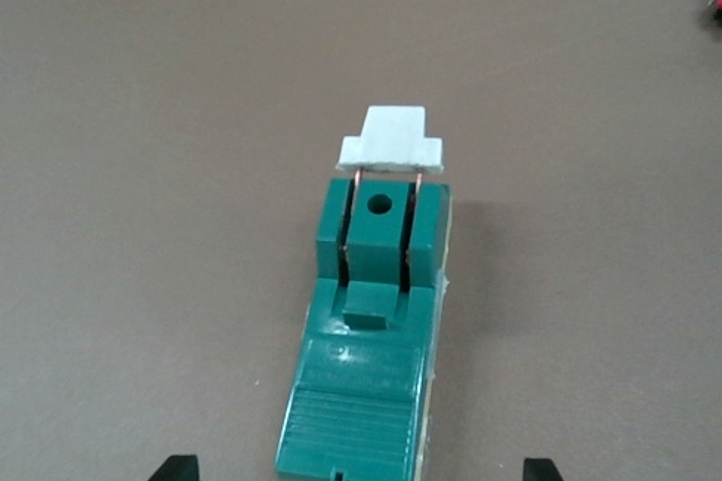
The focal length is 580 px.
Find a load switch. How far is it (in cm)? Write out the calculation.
Position in the image: (370, 342)
Edges: (313, 297), (440, 315)
Apparent size = sqrt((440 - 313)^2 + (315 - 297)^2) = 128 px
Real size: about 4.5 cm
Depth = focal length * real size / apparent size = 580 * 4.5 / 128 = 20.4 cm
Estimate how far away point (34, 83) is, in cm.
31.9
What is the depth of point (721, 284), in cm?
22.6
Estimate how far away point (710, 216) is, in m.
0.24
